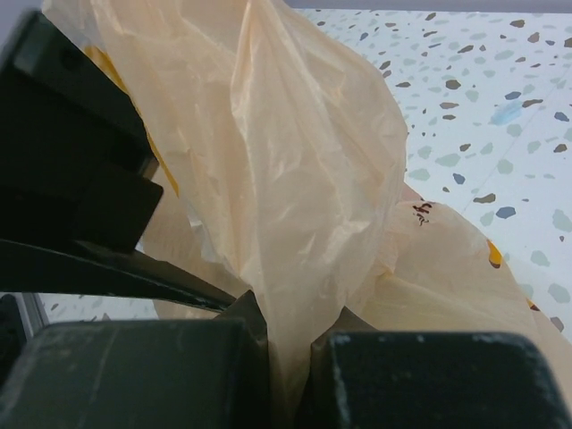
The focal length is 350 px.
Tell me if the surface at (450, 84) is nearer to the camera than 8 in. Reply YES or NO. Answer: NO
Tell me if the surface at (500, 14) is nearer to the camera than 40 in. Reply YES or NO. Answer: YES
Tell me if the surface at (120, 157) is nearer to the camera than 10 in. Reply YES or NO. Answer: YES
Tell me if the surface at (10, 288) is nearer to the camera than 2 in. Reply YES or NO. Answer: NO
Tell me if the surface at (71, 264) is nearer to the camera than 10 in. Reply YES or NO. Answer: YES
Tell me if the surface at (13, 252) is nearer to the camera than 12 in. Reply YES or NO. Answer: YES
